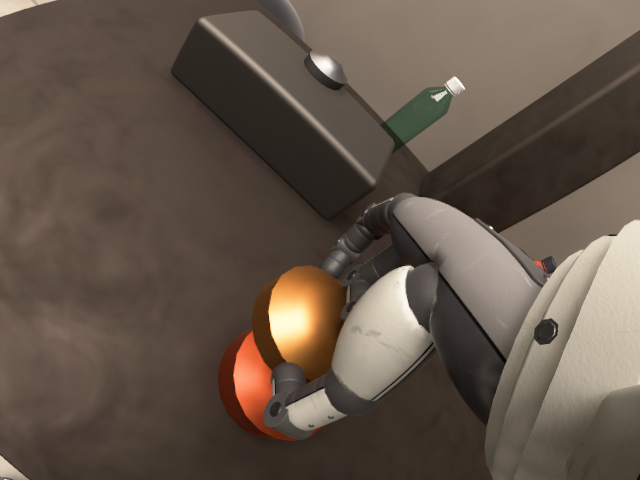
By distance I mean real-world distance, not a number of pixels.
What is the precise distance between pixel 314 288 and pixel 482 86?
121.8 centimetres

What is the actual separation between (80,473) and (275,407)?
14.9 centimetres

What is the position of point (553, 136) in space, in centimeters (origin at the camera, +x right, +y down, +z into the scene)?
(31.9, -14.1, 35.7)

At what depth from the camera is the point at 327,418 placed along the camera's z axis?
0.306 feet

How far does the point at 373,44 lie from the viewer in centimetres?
107.1

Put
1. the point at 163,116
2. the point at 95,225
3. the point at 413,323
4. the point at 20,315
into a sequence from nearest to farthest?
the point at 413,323, the point at 20,315, the point at 95,225, the point at 163,116

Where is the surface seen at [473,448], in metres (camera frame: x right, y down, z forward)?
(0.213, 0.289, 0.359)

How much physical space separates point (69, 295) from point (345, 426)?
0.242 meters

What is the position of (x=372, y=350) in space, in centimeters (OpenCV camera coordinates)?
(1.3, 2.7, 7.8)

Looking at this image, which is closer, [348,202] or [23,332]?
[23,332]

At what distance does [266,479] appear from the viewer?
19.4 centimetres

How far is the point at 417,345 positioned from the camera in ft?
0.242

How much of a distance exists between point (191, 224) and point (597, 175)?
0.527 meters

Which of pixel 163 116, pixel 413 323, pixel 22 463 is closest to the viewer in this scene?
pixel 413 323

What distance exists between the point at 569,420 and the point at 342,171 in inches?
11.70

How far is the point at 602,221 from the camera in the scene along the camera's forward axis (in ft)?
2.250

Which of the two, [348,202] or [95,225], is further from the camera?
[348,202]

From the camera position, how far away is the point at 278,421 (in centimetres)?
9.7

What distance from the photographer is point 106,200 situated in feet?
0.692

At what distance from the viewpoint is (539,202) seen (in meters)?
0.422

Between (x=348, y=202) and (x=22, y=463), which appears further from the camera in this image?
(x=348, y=202)

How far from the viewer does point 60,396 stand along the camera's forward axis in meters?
0.138

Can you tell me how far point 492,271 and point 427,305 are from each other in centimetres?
1.7
